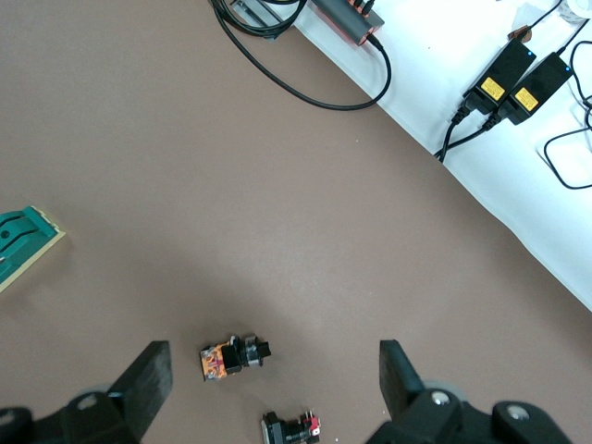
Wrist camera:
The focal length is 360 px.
- In camera terms, does the TCP go up or down to point at the green load switch seen at (28, 233)?
- up
- how far forward must the claw go to be level with the green load switch seen at (28, 233)
In cm, please. No need to be exact.
- about 22 cm
- How far left or right of the fingertips is the green load switch seen at (28, 233)? In cm, please. No need to be exact.
- 28 cm to the left
